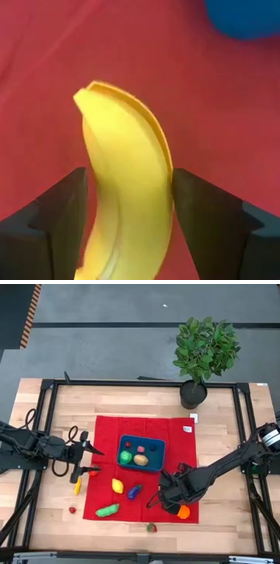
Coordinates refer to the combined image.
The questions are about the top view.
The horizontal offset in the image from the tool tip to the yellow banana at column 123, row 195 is 5 mm to the left.
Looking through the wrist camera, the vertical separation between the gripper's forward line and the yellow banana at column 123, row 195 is 5 mm down.
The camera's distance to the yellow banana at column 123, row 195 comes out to 109 mm.
